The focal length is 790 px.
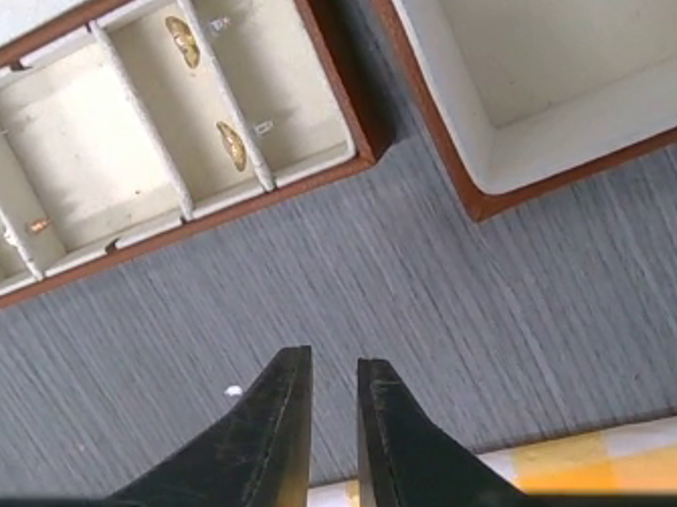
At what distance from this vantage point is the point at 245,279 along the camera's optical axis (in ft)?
0.77

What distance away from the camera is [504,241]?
0.21m

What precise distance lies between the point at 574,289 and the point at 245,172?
0.310 ft

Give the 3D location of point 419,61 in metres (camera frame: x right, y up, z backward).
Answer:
(0.014, 0.034, -0.141)

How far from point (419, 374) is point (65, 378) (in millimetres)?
118

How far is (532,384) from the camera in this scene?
0.23m

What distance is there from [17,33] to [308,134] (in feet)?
0.25

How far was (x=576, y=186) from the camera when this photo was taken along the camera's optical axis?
0.20m

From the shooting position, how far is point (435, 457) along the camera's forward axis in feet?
0.30

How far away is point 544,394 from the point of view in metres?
0.23

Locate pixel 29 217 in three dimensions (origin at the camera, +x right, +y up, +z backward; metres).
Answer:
(-0.089, 0.010, -0.228)

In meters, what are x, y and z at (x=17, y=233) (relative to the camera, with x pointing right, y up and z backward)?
(-0.089, 0.006, -0.220)

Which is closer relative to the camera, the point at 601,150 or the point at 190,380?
the point at 601,150

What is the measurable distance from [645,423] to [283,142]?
0.417 feet

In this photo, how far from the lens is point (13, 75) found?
0.693 feet

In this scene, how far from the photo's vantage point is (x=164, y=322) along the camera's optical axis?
24.5 cm

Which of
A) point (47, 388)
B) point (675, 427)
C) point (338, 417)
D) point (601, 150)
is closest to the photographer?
point (601, 150)

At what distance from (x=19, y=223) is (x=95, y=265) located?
0.089 ft

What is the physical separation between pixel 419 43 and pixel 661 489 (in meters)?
0.15

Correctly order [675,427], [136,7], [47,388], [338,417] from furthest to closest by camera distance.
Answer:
1. [47,388]
2. [338,417]
3. [675,427]
4. [136,7]

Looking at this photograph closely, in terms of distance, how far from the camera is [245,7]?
0.20 metres

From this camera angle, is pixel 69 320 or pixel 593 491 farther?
pixel 69 320

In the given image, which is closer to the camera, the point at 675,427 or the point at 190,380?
the point at 675,427
